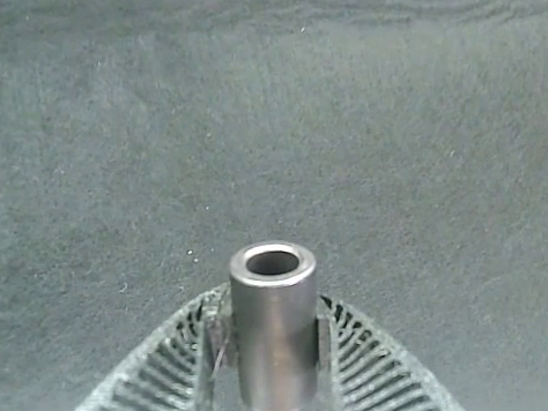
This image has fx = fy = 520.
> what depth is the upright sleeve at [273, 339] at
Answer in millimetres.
114 mm
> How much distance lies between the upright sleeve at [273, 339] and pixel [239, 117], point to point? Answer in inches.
5.6 in
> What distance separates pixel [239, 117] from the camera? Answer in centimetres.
23.7 cm
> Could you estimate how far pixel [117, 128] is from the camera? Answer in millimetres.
219 mm
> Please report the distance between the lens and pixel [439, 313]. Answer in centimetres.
24.5 cm
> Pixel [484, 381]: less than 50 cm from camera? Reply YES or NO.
YES
